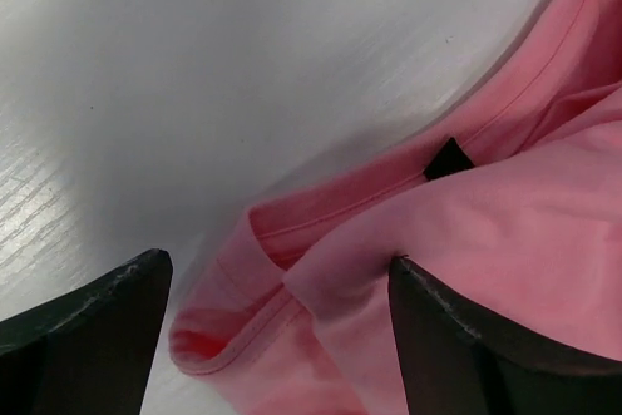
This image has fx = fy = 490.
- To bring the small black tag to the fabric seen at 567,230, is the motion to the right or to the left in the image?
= right
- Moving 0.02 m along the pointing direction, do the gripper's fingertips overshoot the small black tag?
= No.
